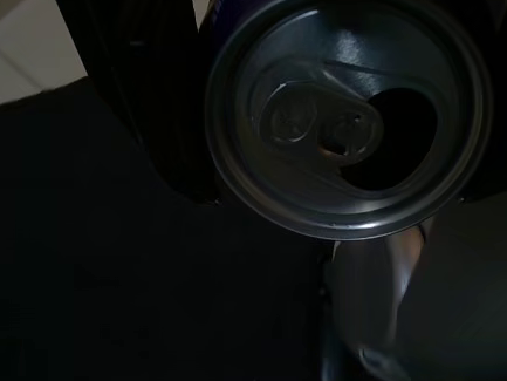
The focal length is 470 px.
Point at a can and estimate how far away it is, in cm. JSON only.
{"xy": [349, 99], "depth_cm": 7.7}
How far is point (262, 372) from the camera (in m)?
0.54
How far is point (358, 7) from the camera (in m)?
0.07
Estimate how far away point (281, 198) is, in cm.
9.1
